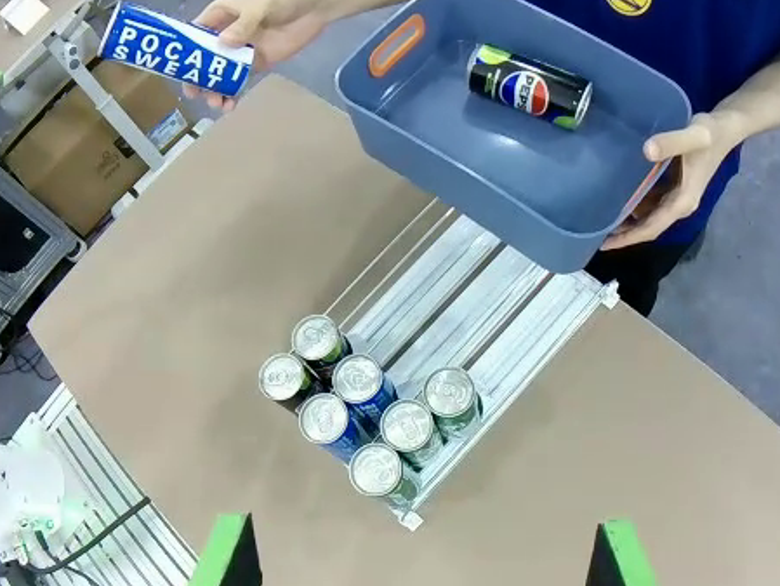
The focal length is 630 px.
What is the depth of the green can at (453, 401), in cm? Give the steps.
True size ≈ 4.5 cm
Edge pixels: (432, 412), (474, 391)
Apparent size = sqrt((474 - 432)^2 + (412 - 391)^2) = 47 px
Distance = focal length * true size / apparent size = 630 * 4.5 / 47 = 60.3 cm
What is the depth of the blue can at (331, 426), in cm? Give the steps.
True size ≈ 4.5 cm
Edge pixels: (316, 442), (348, 410)
Apparent size = sqrt((348 - 316)^2 + (442 - 410)^2) = 45 px
Distance = focal length * true size / apparent size = 630 * 4.5 / 45 = 63.0 cm
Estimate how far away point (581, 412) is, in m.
0.720
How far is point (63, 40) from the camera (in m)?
1.383
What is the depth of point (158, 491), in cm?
77.3
